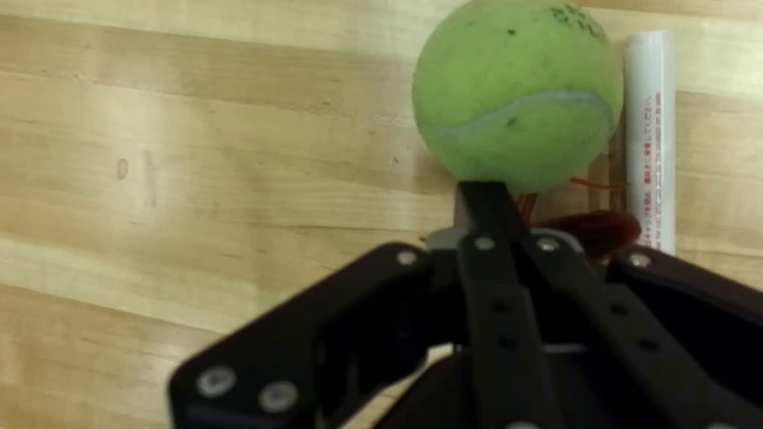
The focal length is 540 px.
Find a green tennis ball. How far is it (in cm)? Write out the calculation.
Position in the image: (518, 73)
Endpoints: (413, 92), (622, 92)
Size in pixels = 622 - 413 = 209 px
Real size: about 5.7 cm
Depth = focal length * real size / size in pixels = 540 * 5.7 / 209 = 14.7 cm
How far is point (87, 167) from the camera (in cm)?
25.3
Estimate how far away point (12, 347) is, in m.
0.277
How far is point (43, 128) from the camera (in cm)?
25.5
